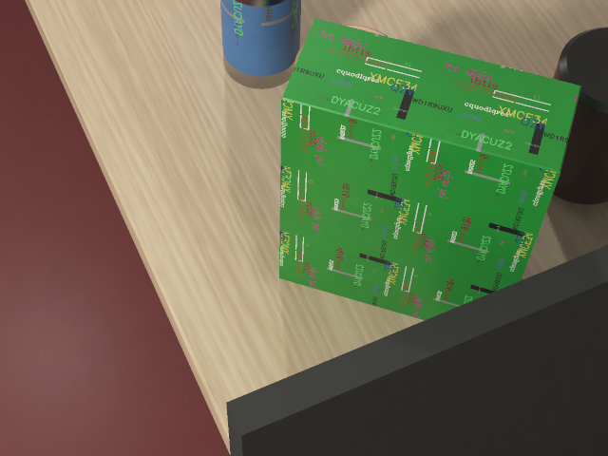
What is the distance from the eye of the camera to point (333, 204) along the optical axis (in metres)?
0.696

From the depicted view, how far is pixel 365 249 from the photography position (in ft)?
2.385

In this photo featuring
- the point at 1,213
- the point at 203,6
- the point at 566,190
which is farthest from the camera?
the point at 1,213

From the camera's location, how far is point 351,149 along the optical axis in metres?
0.645

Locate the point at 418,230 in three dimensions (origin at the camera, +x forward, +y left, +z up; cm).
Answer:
(69.1, -6.7, -0.1)

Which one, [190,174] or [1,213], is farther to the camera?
[1,213]

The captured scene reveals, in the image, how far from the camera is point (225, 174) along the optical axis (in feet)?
2.745

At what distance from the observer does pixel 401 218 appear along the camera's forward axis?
0.686 metres

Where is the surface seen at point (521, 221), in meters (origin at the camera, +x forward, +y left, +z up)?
(0.652, -0.120, 0.003)

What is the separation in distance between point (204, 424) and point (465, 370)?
0.837 meters

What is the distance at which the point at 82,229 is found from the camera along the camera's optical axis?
1604mm

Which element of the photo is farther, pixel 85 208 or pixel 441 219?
pixel 85 208

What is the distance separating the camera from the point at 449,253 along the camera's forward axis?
0.701m

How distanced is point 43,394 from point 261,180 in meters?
0.746

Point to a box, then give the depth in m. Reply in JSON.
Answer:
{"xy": [413, 170], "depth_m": 0.643}

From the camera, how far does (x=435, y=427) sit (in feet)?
2.379

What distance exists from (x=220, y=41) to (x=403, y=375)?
0.372 meters

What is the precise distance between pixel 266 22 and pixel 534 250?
24.3cm
